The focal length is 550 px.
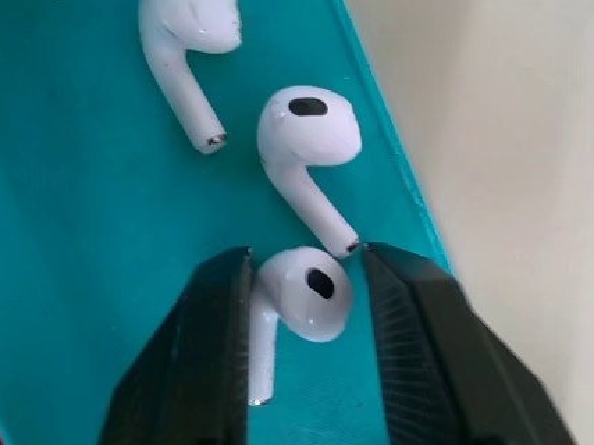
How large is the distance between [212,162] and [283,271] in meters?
0.028

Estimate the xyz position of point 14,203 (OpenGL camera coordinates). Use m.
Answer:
(-0.055, 0.004, -0.104)

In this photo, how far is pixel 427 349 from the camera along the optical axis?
0.219 feet

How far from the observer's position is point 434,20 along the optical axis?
0.110 metres

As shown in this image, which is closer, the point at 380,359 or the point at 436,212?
the point at 380,359

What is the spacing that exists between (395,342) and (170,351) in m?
0.032

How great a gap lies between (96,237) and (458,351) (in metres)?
0.075

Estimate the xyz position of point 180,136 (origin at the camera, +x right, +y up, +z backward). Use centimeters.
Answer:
(-2.3, 1.7, -10.8)

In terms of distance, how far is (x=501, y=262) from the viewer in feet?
0.382

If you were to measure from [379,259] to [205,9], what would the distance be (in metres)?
0.054

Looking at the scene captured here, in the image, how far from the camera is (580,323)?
11.9cm

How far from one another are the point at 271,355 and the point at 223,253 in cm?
2.3

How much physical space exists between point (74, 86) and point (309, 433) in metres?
0.082

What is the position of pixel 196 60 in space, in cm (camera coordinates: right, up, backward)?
(-2.0, 3.2, -10.7)

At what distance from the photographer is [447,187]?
0.371 feet

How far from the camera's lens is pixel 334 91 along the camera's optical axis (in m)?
0.107

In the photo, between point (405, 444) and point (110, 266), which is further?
point (110, 266)

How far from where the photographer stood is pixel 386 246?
0.314 ft

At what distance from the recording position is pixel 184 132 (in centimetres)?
10.6

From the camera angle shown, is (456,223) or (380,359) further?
(456,223)

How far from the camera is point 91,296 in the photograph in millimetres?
109
